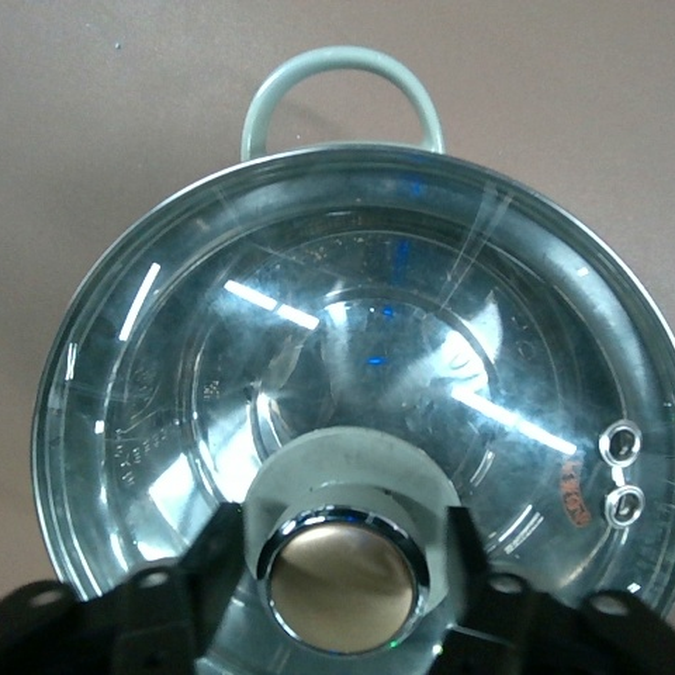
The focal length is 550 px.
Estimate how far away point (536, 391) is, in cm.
20.4
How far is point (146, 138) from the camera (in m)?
0.307
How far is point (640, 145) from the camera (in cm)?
29.3
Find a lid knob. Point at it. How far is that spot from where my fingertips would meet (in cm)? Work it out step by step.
Where the fingertips would meet: at (344, 549), depth ≈ 16.4 cm
Lid knob: at (346, 568), depth ≈ 14.2 cm
Forward = object depth - fingertip depth = 14.2 - 16.4 = -2.2 cm
Right of the fingertips ≈ 0.2 cm
Down from the fingertips ≈ -0.3 cm
Total distance = √(forward² + right² + down²) = √((-2.2)² + 0.2² + (-0.3)²) = 2.2 cm
